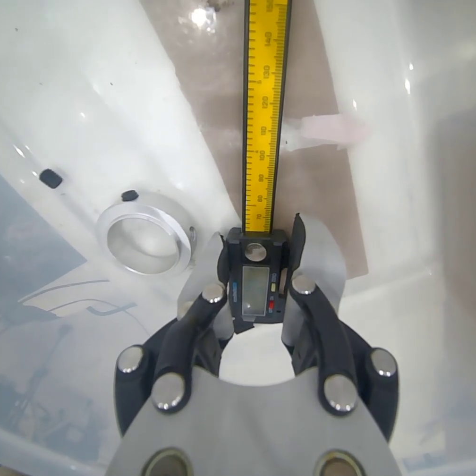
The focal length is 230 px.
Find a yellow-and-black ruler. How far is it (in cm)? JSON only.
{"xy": [266, 17], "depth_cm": 6.6}
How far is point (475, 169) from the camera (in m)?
0.084
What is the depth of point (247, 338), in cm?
17.0
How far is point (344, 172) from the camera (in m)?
0.099
